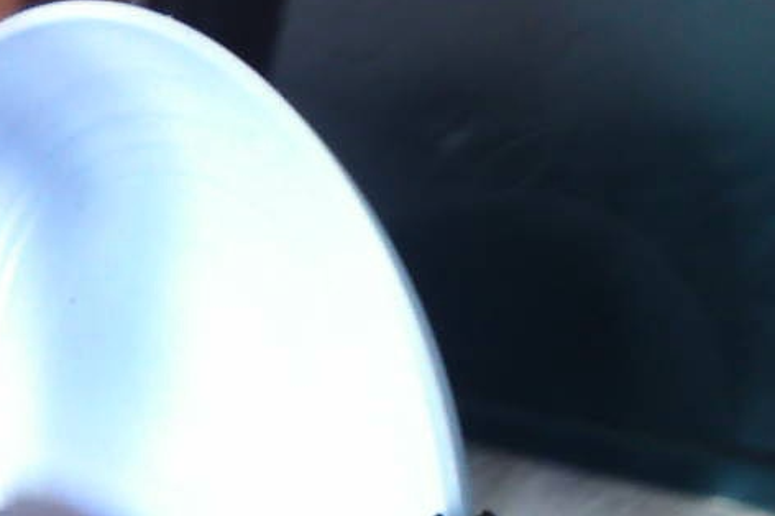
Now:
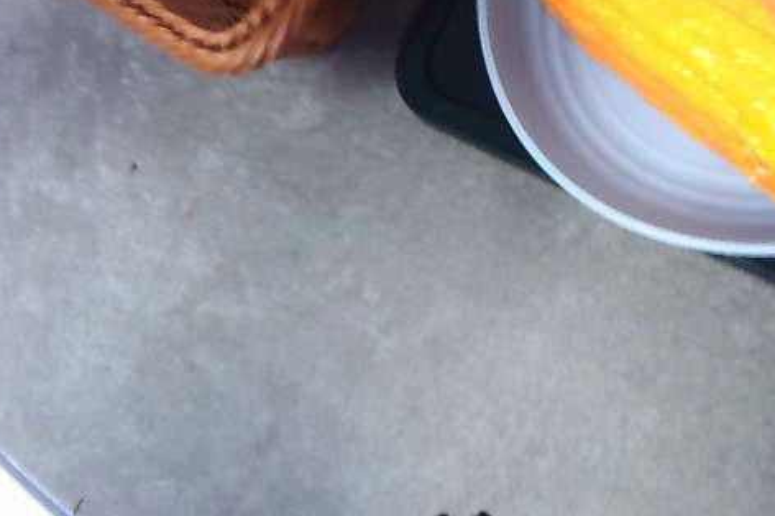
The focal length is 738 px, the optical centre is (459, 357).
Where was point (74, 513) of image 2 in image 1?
out of view
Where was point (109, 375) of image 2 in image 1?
out of view
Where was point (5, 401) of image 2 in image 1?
out of view
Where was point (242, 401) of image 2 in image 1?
out of view
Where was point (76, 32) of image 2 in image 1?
out of view
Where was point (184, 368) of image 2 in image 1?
out of view
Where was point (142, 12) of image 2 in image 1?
out of view
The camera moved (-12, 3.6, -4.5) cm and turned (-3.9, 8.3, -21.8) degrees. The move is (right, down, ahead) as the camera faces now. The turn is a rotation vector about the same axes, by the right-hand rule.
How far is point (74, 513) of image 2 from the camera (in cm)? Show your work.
Match in image 1: out of view, so can't triangulate
Estimated depth ≈ 33.6 cm
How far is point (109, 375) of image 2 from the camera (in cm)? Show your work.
Match in image 1: out of view, so can't triangulate
Estimated depth ≈ 33.9 cm
